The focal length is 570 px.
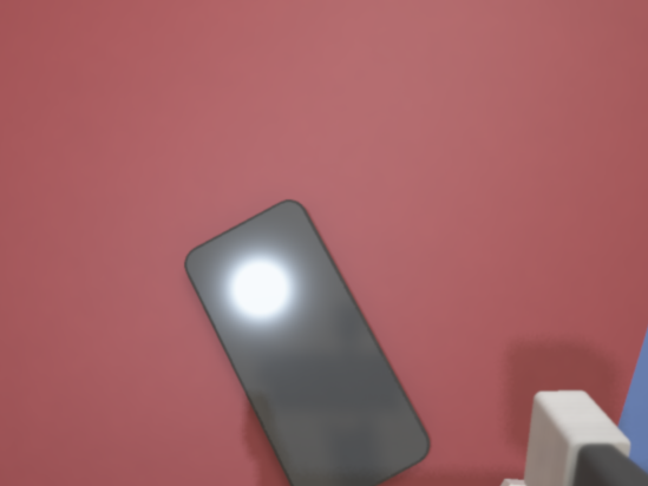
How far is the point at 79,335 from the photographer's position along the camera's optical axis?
311 mm

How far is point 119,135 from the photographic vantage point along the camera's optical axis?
32.5 cm

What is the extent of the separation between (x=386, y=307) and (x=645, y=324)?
5.20 inches

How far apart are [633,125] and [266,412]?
0.25 metres

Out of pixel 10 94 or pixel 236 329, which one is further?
pixel 10 94

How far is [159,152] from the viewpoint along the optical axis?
12.71 inches

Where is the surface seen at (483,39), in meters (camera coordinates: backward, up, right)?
(-0.324, 0.115, 0.090)

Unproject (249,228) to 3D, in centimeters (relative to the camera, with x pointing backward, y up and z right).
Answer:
(-30.7, 0.8, -4.0)

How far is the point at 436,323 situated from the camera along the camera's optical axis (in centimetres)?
30.4

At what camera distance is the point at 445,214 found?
311 mm

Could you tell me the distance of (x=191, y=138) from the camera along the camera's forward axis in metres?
0.32

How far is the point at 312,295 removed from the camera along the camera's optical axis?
30.0 centimetres

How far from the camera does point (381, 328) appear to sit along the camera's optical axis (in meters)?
0.30

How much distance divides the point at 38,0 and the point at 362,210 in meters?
0.24

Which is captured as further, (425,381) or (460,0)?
(460,0)

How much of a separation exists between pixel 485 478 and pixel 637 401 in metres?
0.09

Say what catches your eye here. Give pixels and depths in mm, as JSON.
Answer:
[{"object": "phone", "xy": [306, 358], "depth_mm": 296}]

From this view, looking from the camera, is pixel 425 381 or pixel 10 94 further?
pixel 10 94
